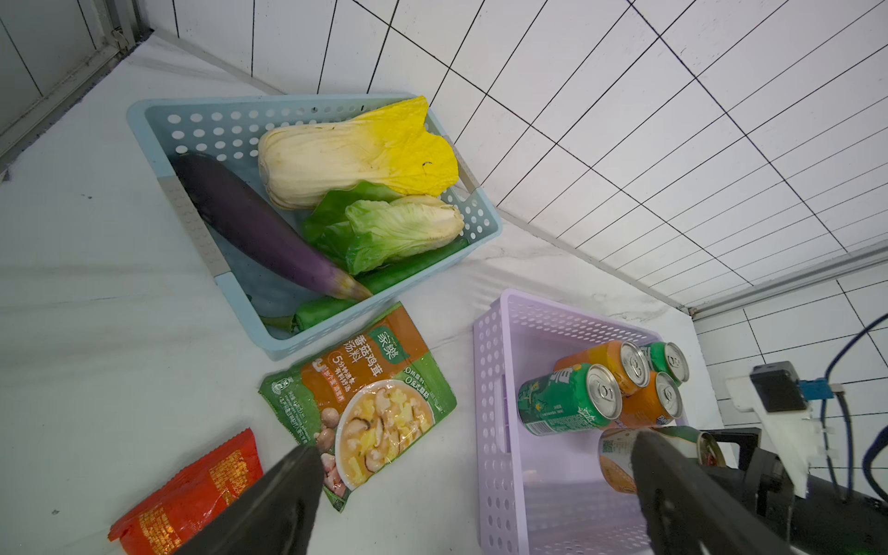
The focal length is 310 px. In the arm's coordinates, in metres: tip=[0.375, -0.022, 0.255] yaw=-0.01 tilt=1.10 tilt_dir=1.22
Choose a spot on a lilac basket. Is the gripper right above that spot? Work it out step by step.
Lilac basket: pixel (553, 509)
Where the gripper would land: (309, 467)
Gap right in the image ≈ 0.287 m
Gap up in the image ≈ -0.041 m
Image right, in the arm's axes = (cos(yaw), sin(yaw)) = (cos(-0.01), sin(-0.01)) = (1.000, -0.010)
Image up, in the arm's axes = (-sin(yaw), cos(yaw)) = (0.010, 1.000)
Move = gap right * image right + gap up * image up = 0.287 * (1.000, -0.010) + (-0.041) * (0.010, 1.000) = (0.287, -0.044) m
Target = tip + move = (0.375, -0.022) + (0.287, -0.044) = (0.662, -0.066) m
Length of the move = sqrt(0.287^2 + (-0.044)^2) = 0.290 m
Lined up (within 0.02 m)? 0.290 >= 0.02, so no
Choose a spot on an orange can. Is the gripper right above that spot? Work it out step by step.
Orange can: pixel (618, 355)
Where the gripper would land: (309, 467)
Gap right in the image ≈ 0.310 m
Gap up in the image ≈ 0.112 m
Image right, in the arm's axes = (cos(yaw), sin(yaw)) = (cos(-0.01), sin(-0.01)) = (1.000, -0.010)
Image up, in the arm's axes = (-sin(yaw), cos(yaw)) = (0.010, 1.000)
Move = gap right * image right + gap up * image up = 0.310 * (1.000, -0.010) + 0.112 * (0.010, 1.000) = (0.311, 0.109) m
Target = tip + move = (0.375, -0.022) + (0.311, 0.109) = (0.686, 0.087) m
Length of the move = sqrt(0.311^2 + 0.109^2) = 0.330 m
Lined up (within 0.02 m)? 0.330 >= 0.02, so no
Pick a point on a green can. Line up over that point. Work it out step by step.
Green can: pixel (571, 399)
Where the gripper would land: (309, 467)
Gap right in the image ≈ 0.228 m
Gap up in the image ≈ 0.057 m
Image right, in the arm's axes = (cos(yaw), sin(yaw)) = (cos(-0.01), sin(-0.01)) = (1.000, -0.010)
Image up, in the arm's axes = (-sin(yaw), cos(yaw)) = (0.010, 1.000)
Move = gap right * image right + gap up * image up = 0.228 * (1.000, -0.010) + 0.057 * (0.010, 1.000) = (0.229, 0.055) m
Target = tip + move = (0.375, -0.022) + (0.229, 0.055) = (0.604, 0.033) m
Length of the move = sqrt(0.229^2 + 0.055^2) = 0.236 m
Lined up before the move (within 0.02 m)? 0.236 >= 0.02, so no
